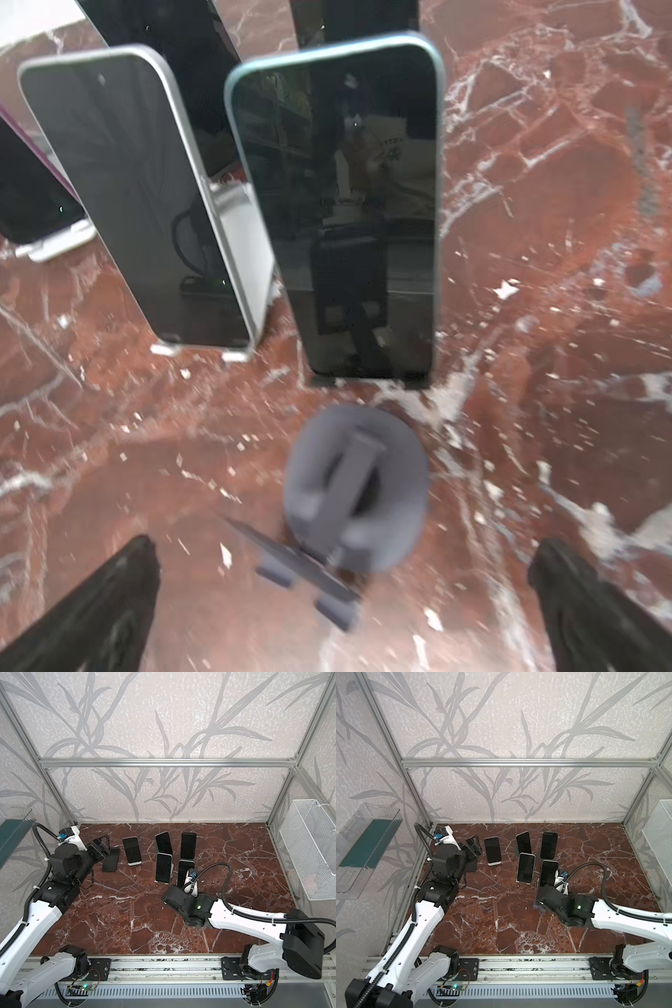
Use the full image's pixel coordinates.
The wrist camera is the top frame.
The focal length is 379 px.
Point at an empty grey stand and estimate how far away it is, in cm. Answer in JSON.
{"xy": [354, 488], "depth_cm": 19.9}
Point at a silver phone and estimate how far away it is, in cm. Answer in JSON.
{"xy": [142, 197], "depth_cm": 18.1}
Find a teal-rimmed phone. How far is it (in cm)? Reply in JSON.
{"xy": [358, 222], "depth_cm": 14.9}
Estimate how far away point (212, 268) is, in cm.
20.0
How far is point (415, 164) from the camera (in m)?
0.131
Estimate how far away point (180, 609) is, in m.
0.218
